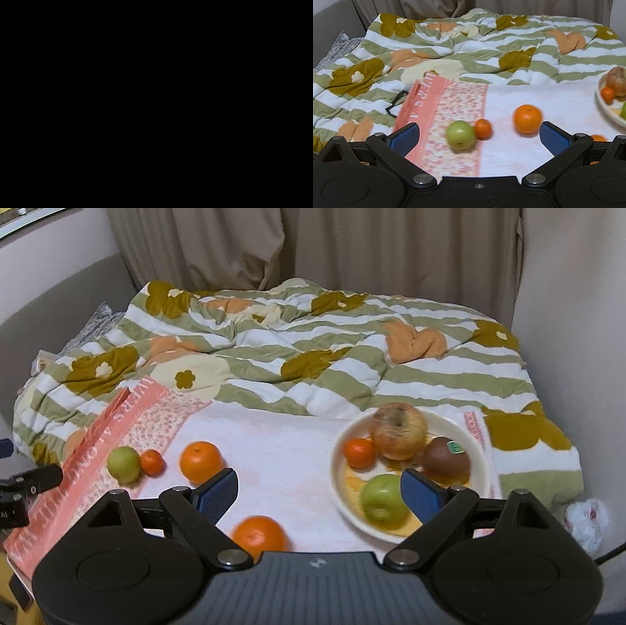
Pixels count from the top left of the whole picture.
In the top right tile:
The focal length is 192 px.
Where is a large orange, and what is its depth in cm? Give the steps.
Location: (527, 118)
Edges: (527, 104), (527, 135)
Span in pixels = 135 - 104 = 31 px
True span ~ 6.0 cm
Depth = focal length * true span / span in pixels = 192 * 6.0 / 31 = 37.2 cm
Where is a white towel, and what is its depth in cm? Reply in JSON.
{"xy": [543, 102], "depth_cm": 41.6}
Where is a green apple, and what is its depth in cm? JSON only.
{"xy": [460, 134], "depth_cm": 32.3}
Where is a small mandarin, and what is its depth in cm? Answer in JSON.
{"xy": [483, 128], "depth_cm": 34.9}
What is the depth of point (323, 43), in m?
0.987
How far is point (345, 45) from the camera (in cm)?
110.7
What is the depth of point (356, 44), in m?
1.139
